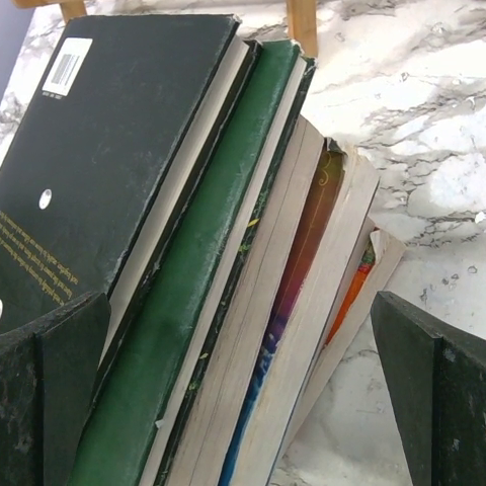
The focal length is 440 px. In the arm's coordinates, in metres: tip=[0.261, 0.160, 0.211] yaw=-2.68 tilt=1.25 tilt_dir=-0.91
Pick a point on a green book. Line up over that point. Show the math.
Green book: at (127, 430)
Spot straight below the gripper: (390, 345)
Gap right in the image ≈ -0.046 m
Gap up in the image ≈ -0.043 m
Image right, in the arm's axes = (cos(yaw), sin(yaw)) = (cos(-2.68), sin(-2.68)) = (-0.895, -0.445)
Image up, in the arm's axes = (-sin(yaw), cos(yaw)) = (0.445, -0.895)
Move = gap right × image right + gap up × image up = -0.046 × (-0.895, -0.445) + (-0.043) × (0.445, -0.895) = (0.022, 0.059) m
New position = tip + move = (0.261, 0.160) + (0.022, 0.059) = (0.283, 0.219) m
Distance to move = √(0.022² + 0.059²) = 0.063 m
Lined up to begin with (within 0.02 m)? 0.063 ≥ 0.02, so no
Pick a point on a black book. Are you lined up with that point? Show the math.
Black book: at (142, 80)
Spot straight below the gripper: (390, 345)
Gap right in the image ≈ -0.035 m
Gap up in the image ≈ 0.092 m
Image right, in the arm's axes = (cos(yaw), sin(yaw)) = (cos(-2.68), sin(-2.68)) = (-0.895, -0.445)
Image up, in the arm's axes = (-sin(yaw), cos(yaw)) = (0.445, -0.895)
Move = gap right × image right + gap up × image up = -0.035 × (-0.895, -0.445) + 0.092 × (0.445, -0.895) = (0.072, -0.067) m
New position = tip + move = (0.261, 0.160) + (0.072, -0.067) = (0.333, 0.093) m
Distance to move = √(0.072² + (-0.067)²) = 0.098 m
Lined up (within 0.02 m)? 0.098 ≥ 0.02, so no
